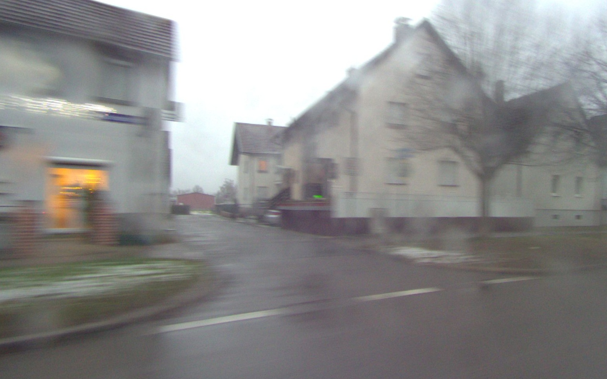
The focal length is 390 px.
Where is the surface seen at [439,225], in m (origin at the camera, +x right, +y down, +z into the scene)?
(6.36, 1.60, 17.60)

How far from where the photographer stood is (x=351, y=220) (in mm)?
15421

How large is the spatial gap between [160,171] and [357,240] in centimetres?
748

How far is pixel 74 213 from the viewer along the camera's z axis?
1303 centimetres

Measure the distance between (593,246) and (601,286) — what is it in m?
5.08

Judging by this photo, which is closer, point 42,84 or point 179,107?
point 42,84

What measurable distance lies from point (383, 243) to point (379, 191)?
5.21m

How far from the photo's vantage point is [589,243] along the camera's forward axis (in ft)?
37.1

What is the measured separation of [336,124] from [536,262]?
47.0 feet

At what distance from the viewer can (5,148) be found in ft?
39.8

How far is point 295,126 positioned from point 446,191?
1232 cm

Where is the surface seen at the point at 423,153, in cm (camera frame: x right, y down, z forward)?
(643, -185, 2020)

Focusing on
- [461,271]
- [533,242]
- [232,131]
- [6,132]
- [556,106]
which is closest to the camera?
[461,271]

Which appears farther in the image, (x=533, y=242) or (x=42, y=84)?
(x=42, y=84)

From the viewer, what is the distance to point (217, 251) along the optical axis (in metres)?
10.1

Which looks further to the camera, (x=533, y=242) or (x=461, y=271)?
(x=533, y=242)

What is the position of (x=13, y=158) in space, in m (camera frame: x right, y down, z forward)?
(-8.75, -0.89, 12.22)

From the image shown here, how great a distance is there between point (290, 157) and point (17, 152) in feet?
62.8

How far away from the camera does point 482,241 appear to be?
37.5 feet

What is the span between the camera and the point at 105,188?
527 inches

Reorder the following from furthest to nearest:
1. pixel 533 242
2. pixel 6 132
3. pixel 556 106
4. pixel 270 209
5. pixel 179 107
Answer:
pixel 270 209 → pixel 179 107 → pixel 6 132 → pixel 533 242 → pixel 556 106

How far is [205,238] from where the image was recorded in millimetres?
13324

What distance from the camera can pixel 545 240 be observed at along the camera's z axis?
1227cm
